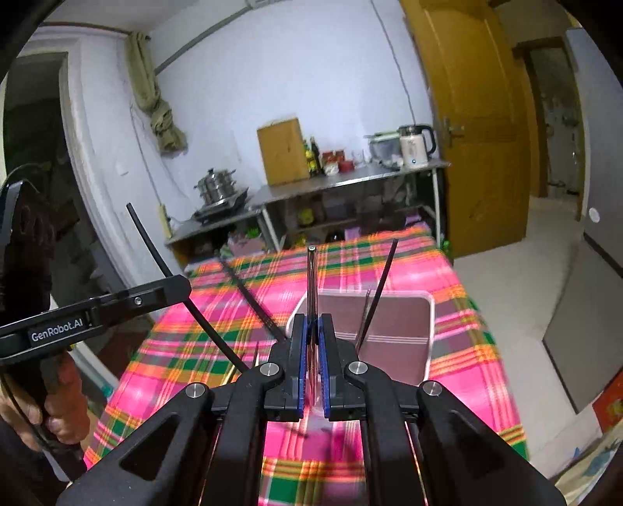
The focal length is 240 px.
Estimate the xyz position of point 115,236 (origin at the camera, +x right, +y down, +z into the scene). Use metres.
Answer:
(-1.127, -0.142, 1.050)

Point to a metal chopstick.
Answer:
(312, 280)

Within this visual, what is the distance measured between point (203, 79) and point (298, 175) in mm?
1085

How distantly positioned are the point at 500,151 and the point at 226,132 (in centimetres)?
192.9

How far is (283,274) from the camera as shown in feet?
1.998

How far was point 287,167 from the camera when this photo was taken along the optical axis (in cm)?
155.6

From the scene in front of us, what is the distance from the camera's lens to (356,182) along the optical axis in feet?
3.959

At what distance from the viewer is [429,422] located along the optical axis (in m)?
0.053

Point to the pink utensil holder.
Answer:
(393,331)

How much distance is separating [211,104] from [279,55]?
606 mm

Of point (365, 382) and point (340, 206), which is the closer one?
point (365, 382)

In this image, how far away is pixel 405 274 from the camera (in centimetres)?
47.1

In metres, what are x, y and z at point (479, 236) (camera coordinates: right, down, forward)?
(1.219, -0.181, 1.395)

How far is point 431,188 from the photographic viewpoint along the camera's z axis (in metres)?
1.337

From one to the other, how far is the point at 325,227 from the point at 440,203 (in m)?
0.828

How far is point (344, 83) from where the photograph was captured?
1.283 metres

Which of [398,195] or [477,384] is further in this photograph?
[398,195]

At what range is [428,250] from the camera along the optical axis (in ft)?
1.693

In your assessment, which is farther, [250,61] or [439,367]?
[250,61]
